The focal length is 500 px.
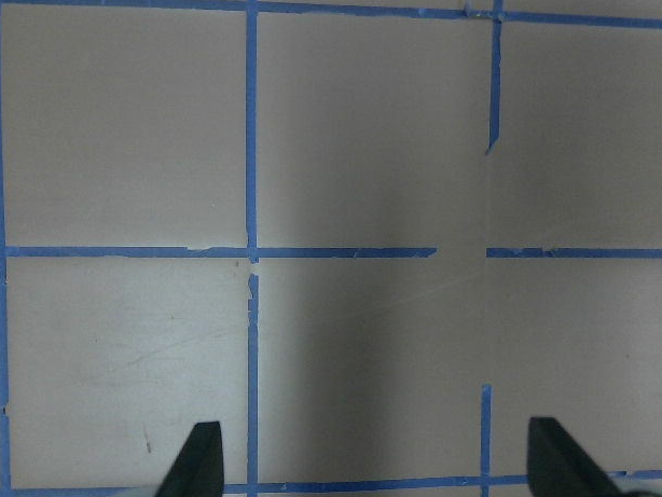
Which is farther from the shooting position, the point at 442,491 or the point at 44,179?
the point at 442,491

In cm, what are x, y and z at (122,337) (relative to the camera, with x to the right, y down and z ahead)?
(-20.5, 8.8, 49.2)

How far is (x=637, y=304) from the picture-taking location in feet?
1.724

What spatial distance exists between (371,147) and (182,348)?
275 mm

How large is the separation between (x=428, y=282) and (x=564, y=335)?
156 millimetres

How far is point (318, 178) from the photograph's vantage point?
19.62 inches

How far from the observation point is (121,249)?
489 mm

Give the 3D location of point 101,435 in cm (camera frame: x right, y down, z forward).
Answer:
(-22.7, 18.5, 49.4)

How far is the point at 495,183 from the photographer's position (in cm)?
51.0

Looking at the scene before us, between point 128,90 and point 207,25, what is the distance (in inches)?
3.87

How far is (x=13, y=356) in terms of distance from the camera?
1.593 ft

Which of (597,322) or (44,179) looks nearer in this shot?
(44,179)

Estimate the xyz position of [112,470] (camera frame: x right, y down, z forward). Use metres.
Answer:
(-0.217, 0.221, 0.496)

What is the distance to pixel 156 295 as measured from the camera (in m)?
0.493

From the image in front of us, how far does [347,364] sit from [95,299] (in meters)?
0.257

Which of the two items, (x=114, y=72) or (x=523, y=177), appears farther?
(x=523, y=177)

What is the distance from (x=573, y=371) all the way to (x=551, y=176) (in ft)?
0.675

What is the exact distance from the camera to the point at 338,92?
0.496 meters

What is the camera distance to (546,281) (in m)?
0.518

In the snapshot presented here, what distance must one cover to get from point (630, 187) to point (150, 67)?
0.500 meters

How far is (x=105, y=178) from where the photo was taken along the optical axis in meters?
0.485
